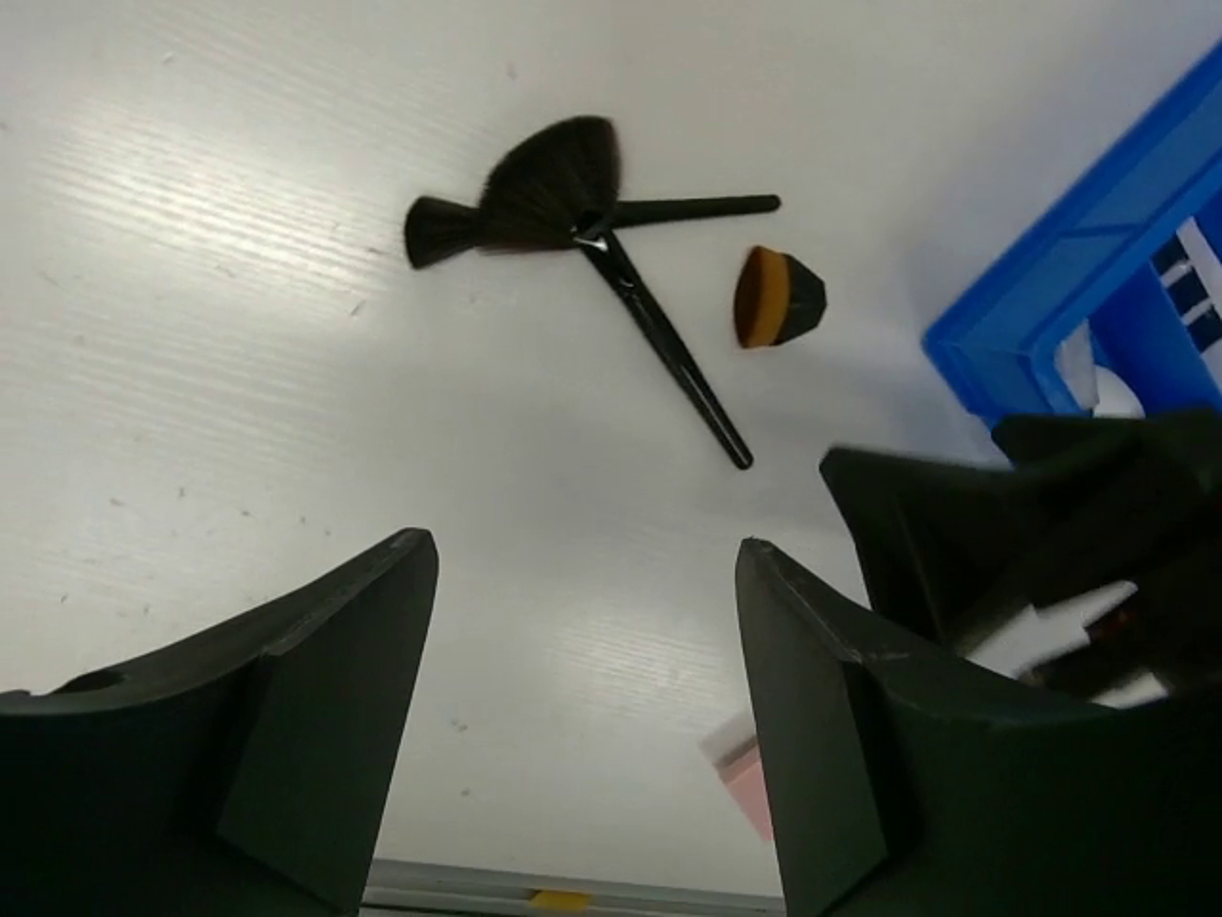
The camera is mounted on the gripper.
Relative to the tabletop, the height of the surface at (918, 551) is 179 mm.
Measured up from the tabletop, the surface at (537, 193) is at 22 mm.
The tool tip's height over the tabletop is 210 mm.
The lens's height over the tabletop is 348 mm.
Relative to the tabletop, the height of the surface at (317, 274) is 0 mm.
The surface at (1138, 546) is 236 mm above the tabletop.
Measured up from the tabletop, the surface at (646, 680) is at 0 mm.
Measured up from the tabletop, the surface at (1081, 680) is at 212 mm.
